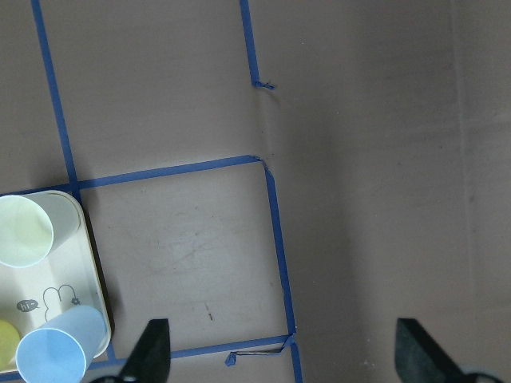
Prompt: In the camera image, which side of the green cup at (25, 231), right or left, is the one nearer the gripper?
Response: right

Prompt: If I poke the green cup at (25, 231) on its left side, will it slide toward the centre of the photo?
Response: yes

